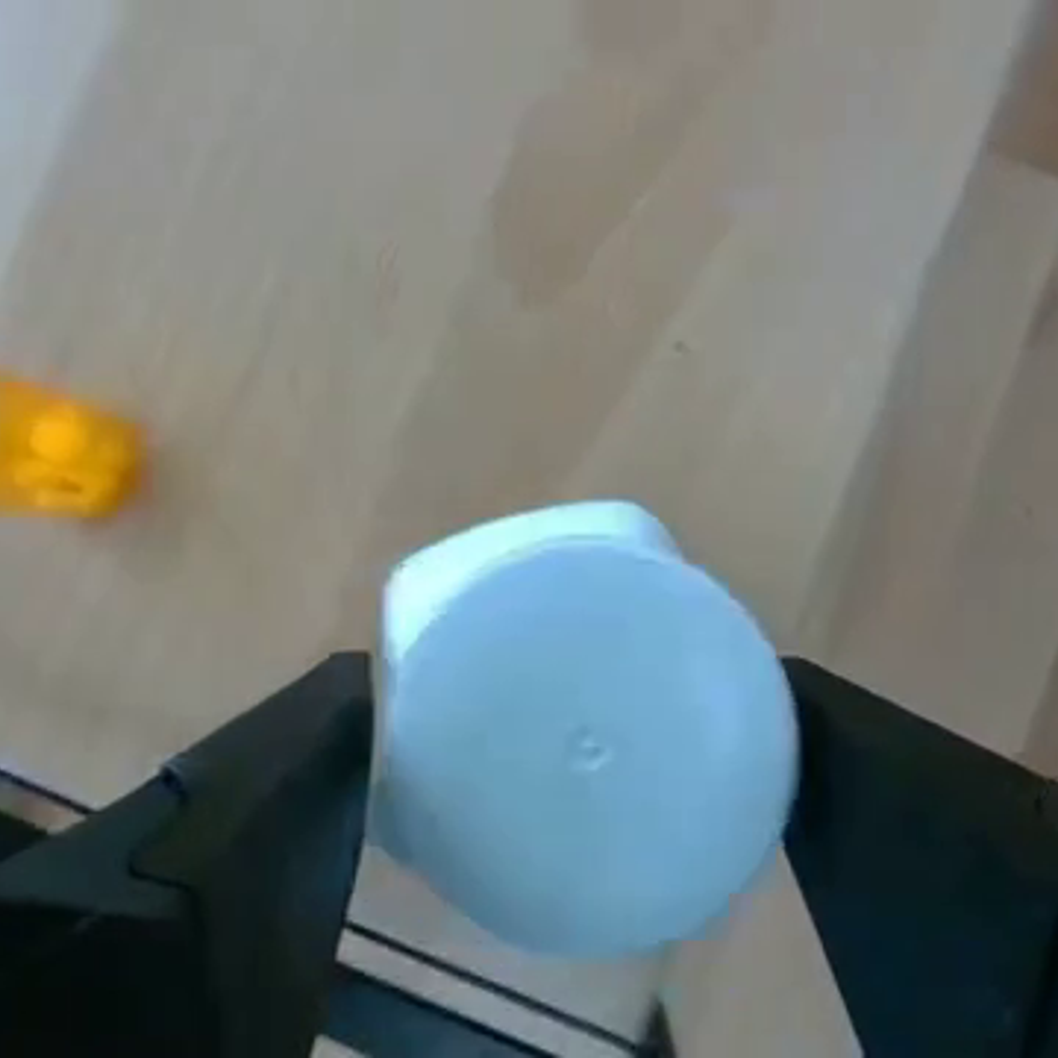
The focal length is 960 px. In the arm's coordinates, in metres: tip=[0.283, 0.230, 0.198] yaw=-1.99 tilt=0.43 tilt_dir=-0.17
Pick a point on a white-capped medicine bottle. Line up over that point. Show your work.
White-capped medicine bottle: pixel (580, 733)
Going straight down, the gripper lands at: (588, 703)
Offset right in the picture ≈ 0.000 m
Offset up in the picture ≈ 0.000 m
Picture right, in the arm's axes = (cos(yaw), sin(yaw)) = (cos(-1.99), sin(-1.99)) = (-0.407, -0.913)
Picture up, in the arm's axes = (-sin(yaw), cos(yaw)) = (0.913, -0.407)
Move = offset right × picture right + offset up × picture up = 0.000 × (-0.407, -0.913) + 0.000 × (0.913, -0.407) = (0.000, 0.000) m
New position = tip + move = (0.283, 0.230) + (0.000, 0.000) = (0.283, 0.230) m
Length of the move = √(0.000² + 0.000²) = 0.000 m
Already lined up (within 0.02 m)? 0.000 < 0.02, so yes
